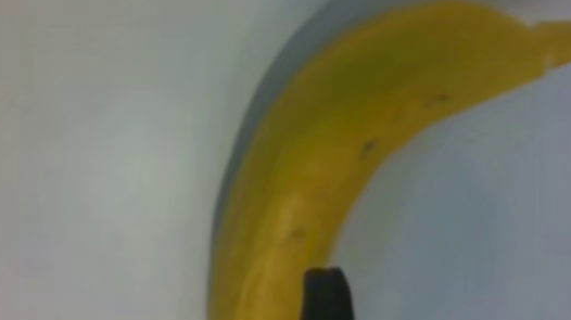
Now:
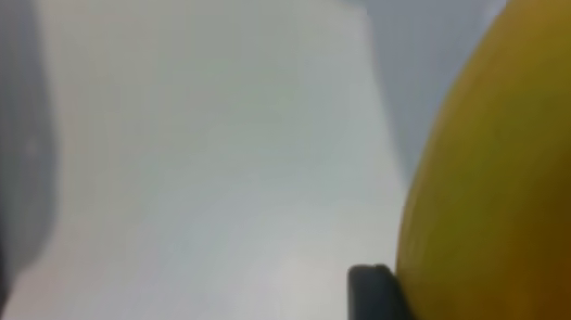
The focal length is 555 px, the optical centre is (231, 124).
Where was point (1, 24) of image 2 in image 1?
out of view
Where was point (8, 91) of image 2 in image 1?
out of view
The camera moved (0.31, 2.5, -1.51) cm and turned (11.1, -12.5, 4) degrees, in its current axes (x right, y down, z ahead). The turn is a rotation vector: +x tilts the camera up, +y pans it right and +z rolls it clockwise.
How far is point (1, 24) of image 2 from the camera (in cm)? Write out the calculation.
In image 1: out of view, so can't triangulate
Depth ≈ 20.0 cm
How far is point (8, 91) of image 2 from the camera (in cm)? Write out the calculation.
In image 1: out of view, so can't triangulate
Depth ≈ 20.8 cm
